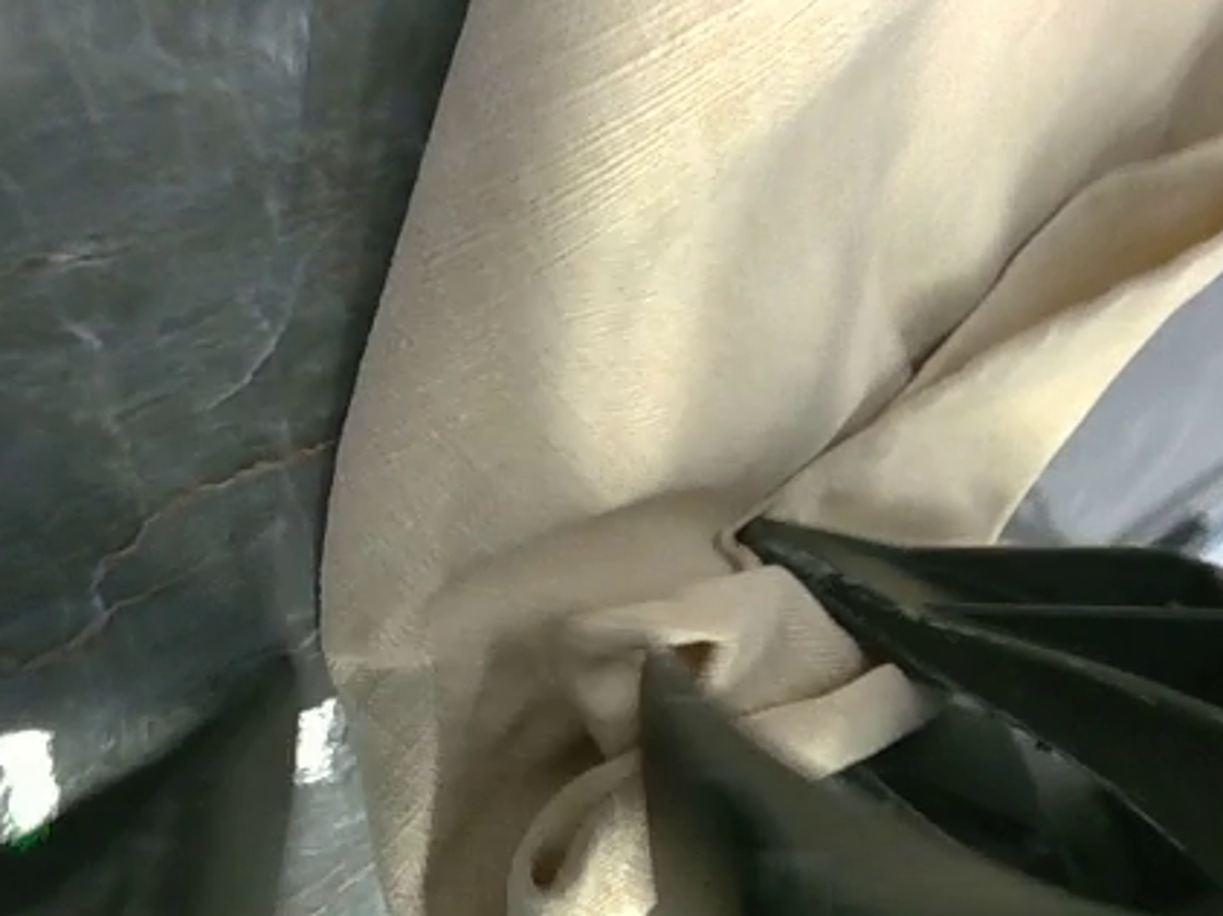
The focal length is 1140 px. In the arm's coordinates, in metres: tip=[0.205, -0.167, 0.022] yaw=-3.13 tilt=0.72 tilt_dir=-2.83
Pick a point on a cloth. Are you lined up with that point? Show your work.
Cloth: at (844, 143)
Where the gripper would land, going straight down: (447, 664)
Offset right in the image ≈ 0.082 m
Offset up in the image ≈ 0.048 m
Image right, in the arm's axes = (cos(yaw), sin(yaw)) = (cos(-3.13), sin(-3.13)) = (-1.000, -0.012)
Image up, in the arm's axes = (-sin(yaw), cos(yaw)) = (0.012, -1.000)
Move = offset right * image right + offset up * image up = 0.082 * (-1.000, -0.012) + 0.048 * (0.012, -1.000) = (-0.081, -0.049) m
New position = tip + move = (0.205, -0.167) + (-0.081, -0.049) = (0.124, -0.216) m
Length of the move = sqrt((-0.081)^2 + (-0.049)^2) = 0.095 m
Lined up (within 0.02 m)? 0.095 >= 0.02, so no
